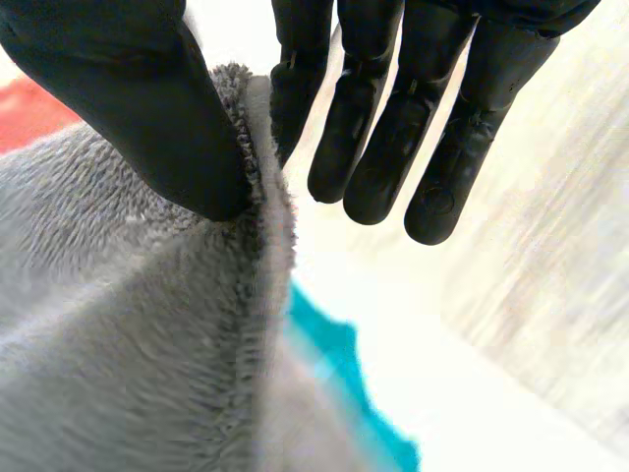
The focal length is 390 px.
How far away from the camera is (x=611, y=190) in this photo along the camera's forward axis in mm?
529

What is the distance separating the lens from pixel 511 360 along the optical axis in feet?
1.862

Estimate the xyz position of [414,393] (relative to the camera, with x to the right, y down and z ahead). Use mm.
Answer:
(101, 159, 380)

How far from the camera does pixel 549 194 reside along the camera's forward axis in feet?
1.895

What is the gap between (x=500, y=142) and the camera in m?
0.626

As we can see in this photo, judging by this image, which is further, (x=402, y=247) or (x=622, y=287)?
(x=402, y=247)

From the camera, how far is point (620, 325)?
0.518 meters

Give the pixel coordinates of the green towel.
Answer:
(344,374)

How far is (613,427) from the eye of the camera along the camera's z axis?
51.3 cm

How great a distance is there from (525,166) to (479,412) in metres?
0.389

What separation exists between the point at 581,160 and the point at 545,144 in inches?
2.15

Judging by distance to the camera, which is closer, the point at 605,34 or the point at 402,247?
the point at 605,34

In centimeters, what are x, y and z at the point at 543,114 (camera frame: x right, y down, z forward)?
(35.5, -18.1, 58.7)

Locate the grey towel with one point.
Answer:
(119, 344)

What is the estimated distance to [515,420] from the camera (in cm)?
41.3

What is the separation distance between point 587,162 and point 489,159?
13.4 centimetres

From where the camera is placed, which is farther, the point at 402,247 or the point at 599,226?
the point at 402,247

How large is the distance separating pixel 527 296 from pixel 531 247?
76 millimetres

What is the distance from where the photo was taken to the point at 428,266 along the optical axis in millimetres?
699
